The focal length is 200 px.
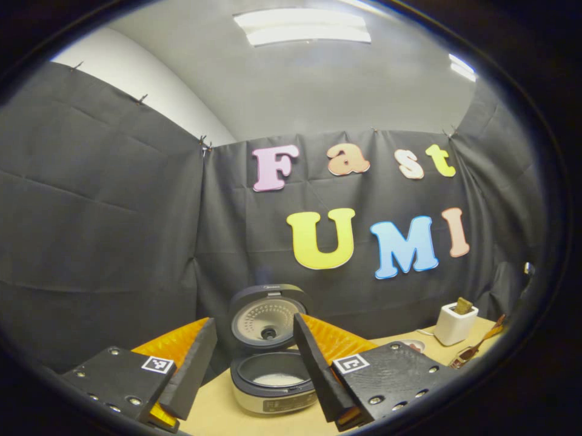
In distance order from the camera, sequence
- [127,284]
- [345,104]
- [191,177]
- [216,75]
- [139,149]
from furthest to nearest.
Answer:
[345,104]
[216,75]
[191,177]
[139,149]
[127,284]

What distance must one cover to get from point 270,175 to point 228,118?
2.036 meters

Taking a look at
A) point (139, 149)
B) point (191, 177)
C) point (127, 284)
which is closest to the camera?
point (127, 284)

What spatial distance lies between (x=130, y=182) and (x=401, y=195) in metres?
1.317

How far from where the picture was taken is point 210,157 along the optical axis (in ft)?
3.891

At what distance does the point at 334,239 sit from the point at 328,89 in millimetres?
2141

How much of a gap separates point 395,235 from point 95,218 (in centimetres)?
129.0

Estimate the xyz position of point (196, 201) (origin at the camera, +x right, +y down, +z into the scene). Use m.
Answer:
(-0.563, -0.112, 1.050)

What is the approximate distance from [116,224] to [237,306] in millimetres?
606

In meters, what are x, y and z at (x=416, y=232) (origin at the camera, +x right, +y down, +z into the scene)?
(0.638, 0.077, 0.825)

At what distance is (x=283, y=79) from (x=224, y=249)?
225.3 cm

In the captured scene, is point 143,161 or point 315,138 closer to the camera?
point 143,161

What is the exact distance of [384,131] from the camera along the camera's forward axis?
1049 mm

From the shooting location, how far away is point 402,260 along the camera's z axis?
2.612 feet

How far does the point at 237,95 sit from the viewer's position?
6.470 feet

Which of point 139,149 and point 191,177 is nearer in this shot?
point 139,149

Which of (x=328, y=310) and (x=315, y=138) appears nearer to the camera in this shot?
(x=328, y=310)

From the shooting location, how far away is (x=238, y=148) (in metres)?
1.174

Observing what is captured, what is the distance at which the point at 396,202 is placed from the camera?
89.1 centimetres

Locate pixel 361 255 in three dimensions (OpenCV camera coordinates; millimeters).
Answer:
(327, 193, 835)

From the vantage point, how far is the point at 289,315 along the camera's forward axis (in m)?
0.482

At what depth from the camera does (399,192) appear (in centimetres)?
90.5

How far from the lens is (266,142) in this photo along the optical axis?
1158 mm
